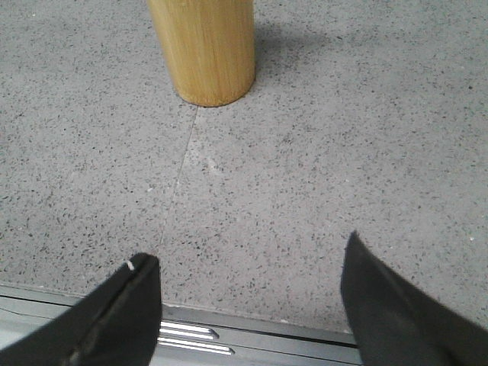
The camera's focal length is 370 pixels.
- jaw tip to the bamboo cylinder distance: 208 millimetres
